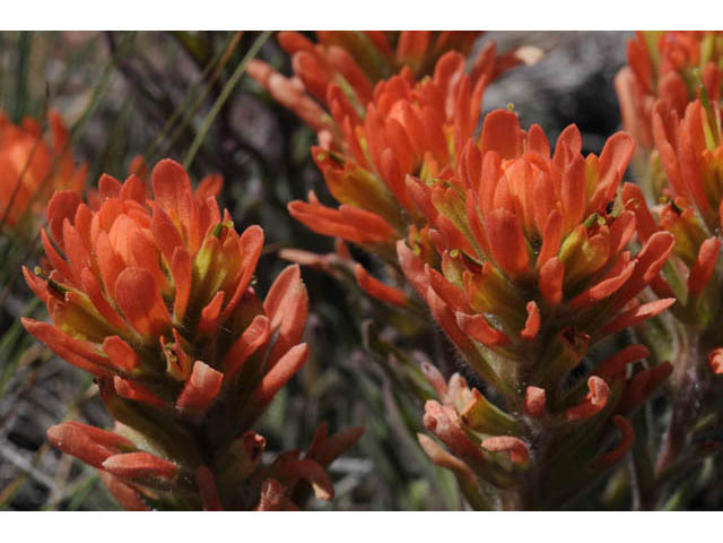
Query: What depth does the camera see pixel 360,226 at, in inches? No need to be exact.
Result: 10
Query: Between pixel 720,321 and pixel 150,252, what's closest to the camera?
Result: pixel 150,252
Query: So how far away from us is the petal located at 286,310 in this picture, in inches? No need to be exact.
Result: 10
